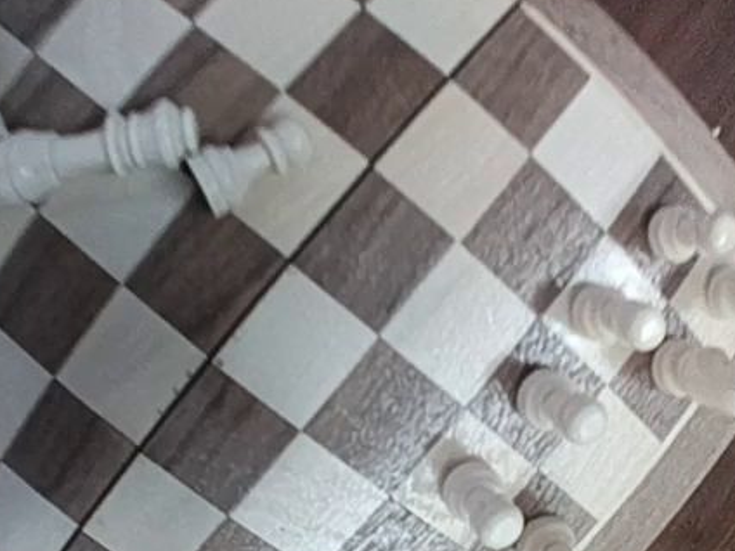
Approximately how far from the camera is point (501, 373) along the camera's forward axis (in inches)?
5.84

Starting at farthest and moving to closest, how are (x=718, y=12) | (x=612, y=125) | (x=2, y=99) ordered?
(x=718, y=12) → (x=612, y=125) → (x=2, y=99)

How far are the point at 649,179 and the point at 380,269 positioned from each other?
8.1 cm

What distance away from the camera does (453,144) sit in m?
0.14

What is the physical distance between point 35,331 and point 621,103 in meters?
0.17

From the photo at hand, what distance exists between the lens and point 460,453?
14.8 centimetres

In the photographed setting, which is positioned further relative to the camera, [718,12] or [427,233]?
[718,12]

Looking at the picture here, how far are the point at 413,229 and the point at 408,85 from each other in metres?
0.04

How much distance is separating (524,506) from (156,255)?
0.12m

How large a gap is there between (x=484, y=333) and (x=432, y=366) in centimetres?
1.6

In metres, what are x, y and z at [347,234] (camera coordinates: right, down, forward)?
(-0.005, -0.010, 0.141)

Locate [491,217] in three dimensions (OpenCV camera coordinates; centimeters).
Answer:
(3.1, -1.5, 14.6)

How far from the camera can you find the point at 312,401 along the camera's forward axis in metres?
0.14

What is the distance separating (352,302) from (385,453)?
40mm

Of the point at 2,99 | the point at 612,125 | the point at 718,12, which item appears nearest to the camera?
the point at 2,99

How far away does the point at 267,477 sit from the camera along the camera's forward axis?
5.54 inches

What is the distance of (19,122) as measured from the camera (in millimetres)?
129

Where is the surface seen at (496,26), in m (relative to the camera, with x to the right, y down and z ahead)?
(0.034, -0.066, 0.144)

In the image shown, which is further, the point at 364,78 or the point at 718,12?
the point at 718,12

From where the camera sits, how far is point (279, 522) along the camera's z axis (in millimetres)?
142

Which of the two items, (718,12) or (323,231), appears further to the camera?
(718,12)

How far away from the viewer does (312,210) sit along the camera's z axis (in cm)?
13.9

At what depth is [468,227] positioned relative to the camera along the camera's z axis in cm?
14.5
